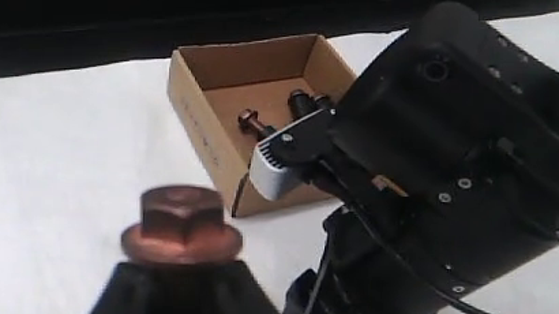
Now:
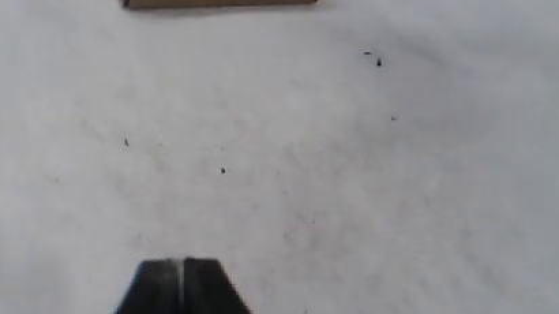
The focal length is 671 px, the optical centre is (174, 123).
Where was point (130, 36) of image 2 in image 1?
hidden
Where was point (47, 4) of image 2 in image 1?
hidden
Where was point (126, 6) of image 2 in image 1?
[233, 216]
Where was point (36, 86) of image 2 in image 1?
hidden
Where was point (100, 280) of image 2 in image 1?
out of view
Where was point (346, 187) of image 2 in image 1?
out of view
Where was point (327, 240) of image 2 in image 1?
out of view
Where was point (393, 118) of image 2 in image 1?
hidden
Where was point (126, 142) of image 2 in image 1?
out of view
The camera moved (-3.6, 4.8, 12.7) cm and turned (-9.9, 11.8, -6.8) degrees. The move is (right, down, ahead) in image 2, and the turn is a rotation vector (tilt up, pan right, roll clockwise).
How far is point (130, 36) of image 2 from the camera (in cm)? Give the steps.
Same point in image 1: hidden, so can't triangulate
Estimated depth ≈ 37.2 cm
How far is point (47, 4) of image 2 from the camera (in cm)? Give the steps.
Same point in image 1: hidden, so can't triangulate
Estimated depth ≈ 36.4 cm
